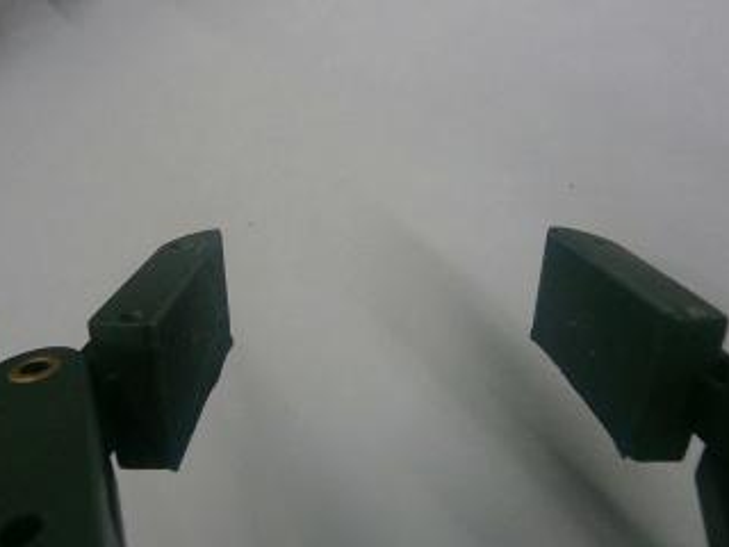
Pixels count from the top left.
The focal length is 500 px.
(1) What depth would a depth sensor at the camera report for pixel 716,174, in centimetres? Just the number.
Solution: 14.0
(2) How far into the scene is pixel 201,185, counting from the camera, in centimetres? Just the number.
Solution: 20.2
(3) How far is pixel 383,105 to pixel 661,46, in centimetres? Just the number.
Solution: 9.4
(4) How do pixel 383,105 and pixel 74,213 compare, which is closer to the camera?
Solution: pixel 383,105
